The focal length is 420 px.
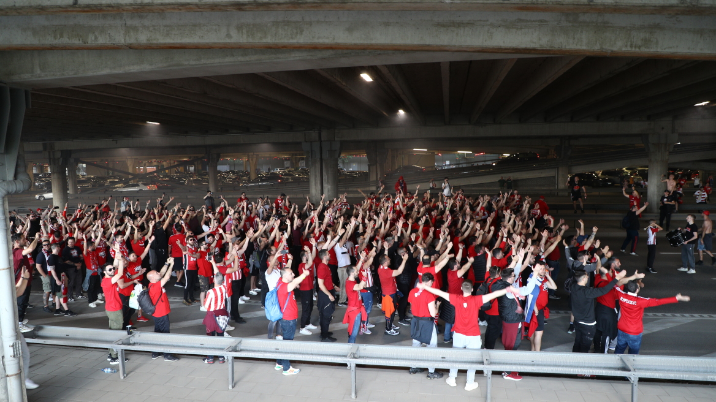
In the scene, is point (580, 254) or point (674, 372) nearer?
point (674, 372)

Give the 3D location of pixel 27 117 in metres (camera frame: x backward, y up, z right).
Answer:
(-17.36, 3.45, -13.70)

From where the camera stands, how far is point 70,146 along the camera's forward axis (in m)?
29.8

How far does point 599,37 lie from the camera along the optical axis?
5156 mm

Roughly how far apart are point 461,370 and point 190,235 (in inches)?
243

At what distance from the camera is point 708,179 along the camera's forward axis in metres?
26.5

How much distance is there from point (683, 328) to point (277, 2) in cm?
905

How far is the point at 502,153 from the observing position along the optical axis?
5000 centimetres

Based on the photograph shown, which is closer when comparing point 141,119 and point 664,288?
point 664,288

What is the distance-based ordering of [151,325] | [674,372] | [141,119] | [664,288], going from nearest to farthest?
[674,372]
[151,325]
[664,288]
[141,119]

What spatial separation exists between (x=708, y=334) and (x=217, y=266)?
8813 mm

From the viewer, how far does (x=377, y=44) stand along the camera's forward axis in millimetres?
5391

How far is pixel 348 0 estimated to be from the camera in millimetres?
4426

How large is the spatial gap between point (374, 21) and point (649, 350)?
22.7 feet

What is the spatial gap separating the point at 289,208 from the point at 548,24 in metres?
11.8

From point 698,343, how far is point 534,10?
6.53m

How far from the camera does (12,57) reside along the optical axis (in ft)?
19.2

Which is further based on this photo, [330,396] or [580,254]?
[580,254]

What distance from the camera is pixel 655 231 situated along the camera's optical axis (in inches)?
438

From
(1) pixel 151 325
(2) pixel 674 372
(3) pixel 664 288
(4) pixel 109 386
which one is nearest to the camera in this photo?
(2) pixel 674 372

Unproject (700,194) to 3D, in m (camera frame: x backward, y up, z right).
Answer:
(-19.11, 0.29, 15.64)

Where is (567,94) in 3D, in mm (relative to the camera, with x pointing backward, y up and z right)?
(-14039, 3589, 7024)

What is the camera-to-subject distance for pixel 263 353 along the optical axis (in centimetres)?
547
